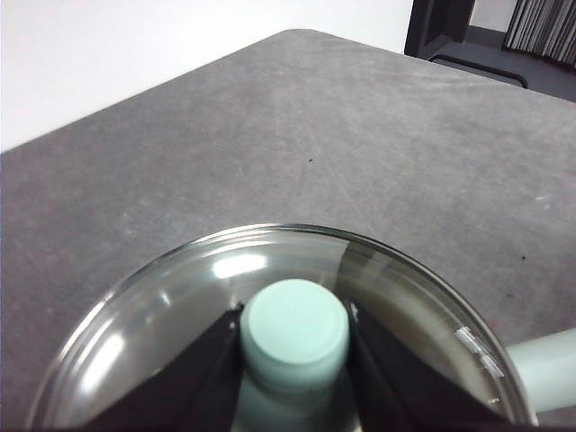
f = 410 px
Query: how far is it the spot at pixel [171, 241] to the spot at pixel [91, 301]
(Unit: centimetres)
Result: approx 8.4 centimetres
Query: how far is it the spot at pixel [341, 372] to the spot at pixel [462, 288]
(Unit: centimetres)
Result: approx 28.1 centimetres
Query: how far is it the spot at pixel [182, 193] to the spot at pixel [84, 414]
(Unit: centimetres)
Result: approx 30.9 centimetres
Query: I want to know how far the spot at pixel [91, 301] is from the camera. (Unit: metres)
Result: The depth is 0.328 metres.
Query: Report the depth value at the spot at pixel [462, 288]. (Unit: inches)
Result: Looks like 14.0 inches.
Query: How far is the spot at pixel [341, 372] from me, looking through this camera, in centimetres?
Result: It's 10.9 centimetres away.
